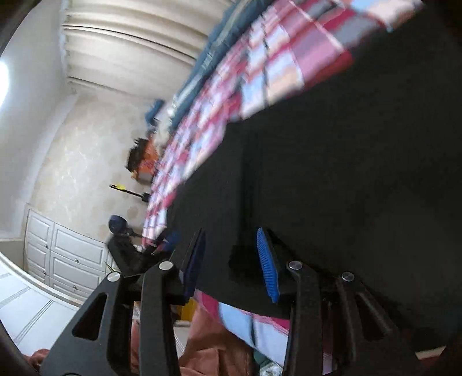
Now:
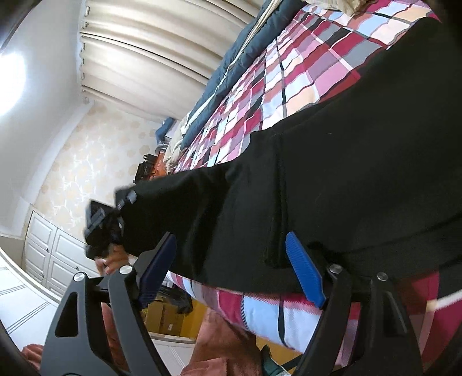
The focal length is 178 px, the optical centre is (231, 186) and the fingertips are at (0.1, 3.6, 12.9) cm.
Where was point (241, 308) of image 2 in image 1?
[219, 311]
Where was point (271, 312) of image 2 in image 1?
[244, 321]
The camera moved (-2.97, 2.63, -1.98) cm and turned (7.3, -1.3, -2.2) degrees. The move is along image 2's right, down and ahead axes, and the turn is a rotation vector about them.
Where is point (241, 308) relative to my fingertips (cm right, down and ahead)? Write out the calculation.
Same point in image 1: (219, 311)
Lens distortion: too large to triangulate
Depth ≈ 18.4 cm
Right of the camera ≈ 1.3 cm
Down from the camera ≈ 15.1 cm
From the fingertips = (right, down, depth) − fingertips = (1.3, 15.1, 18.4) − (0.1, 3.6, 12.9) = (1.2, 11.5, 5.5) cm
Between the fingers? no
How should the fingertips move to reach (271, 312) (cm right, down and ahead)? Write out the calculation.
Same point in image 1: (244, 321)
Lens distortion: too large to triangulate
Depth ≈ 14.3 cm
Right of the camera ≈ 4.1 cm
Down from the camera ≈ 12.6 cm
From the fingertips = (right, down, depth) − fingertips = (4.1, 12.6, 14.3) − (0.1, 3.6, 12.9) = (4.0, 9.0, 1.4) cm
Between the fingers? no
